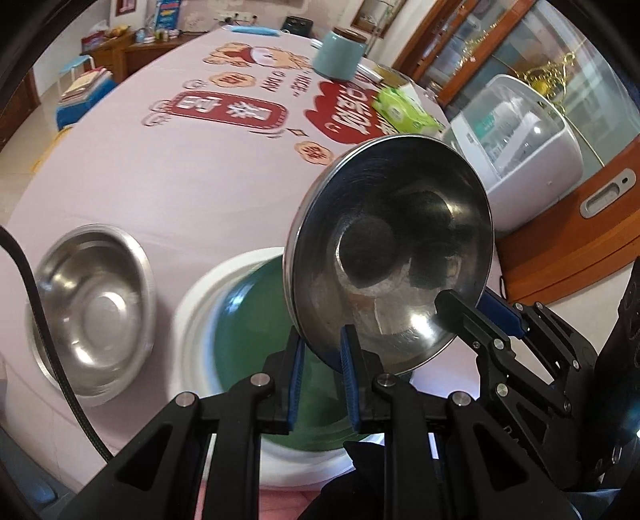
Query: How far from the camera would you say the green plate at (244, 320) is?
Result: Its depth is about 18.6 centimeters.
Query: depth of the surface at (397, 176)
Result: The depth is 11.5 centimeters.
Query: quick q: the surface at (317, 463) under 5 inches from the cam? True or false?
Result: false
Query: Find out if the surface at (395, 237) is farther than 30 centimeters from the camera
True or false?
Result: false
